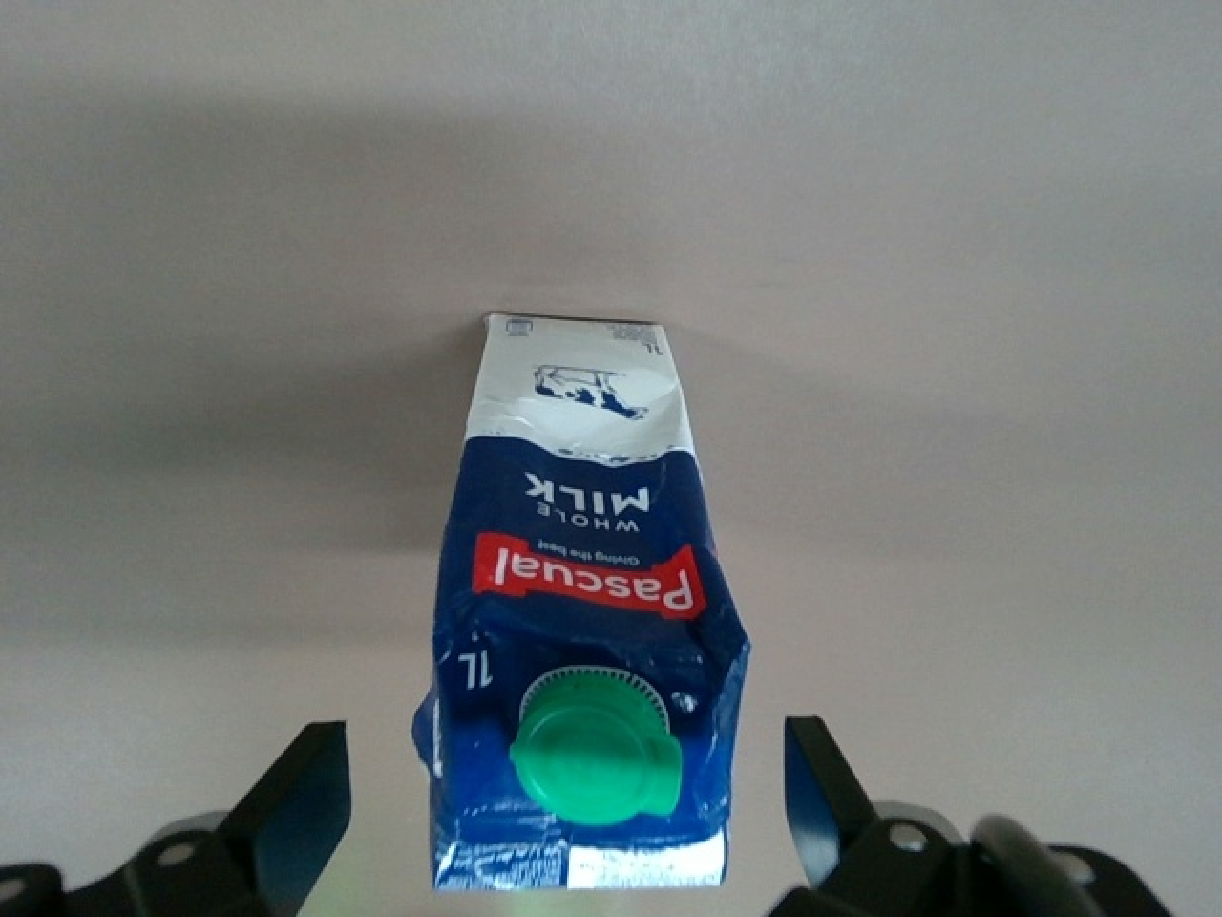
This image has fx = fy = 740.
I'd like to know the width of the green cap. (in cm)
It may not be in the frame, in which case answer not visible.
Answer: 3.3 centimeters
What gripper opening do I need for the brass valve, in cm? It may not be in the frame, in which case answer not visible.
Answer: not visible
